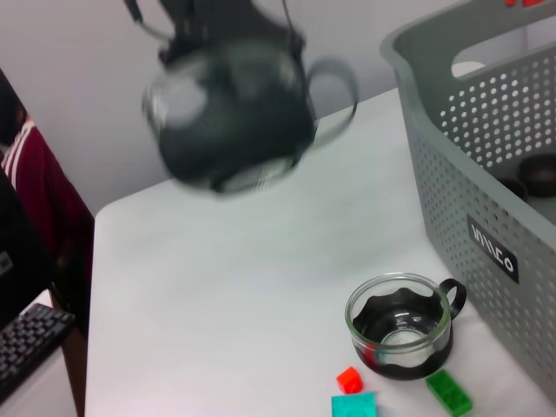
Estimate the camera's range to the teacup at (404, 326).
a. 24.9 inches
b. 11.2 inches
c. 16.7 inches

c

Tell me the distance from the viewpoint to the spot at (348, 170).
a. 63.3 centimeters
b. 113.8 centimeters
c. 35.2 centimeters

a

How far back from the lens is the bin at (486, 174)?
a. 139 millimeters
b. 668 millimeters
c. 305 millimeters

c

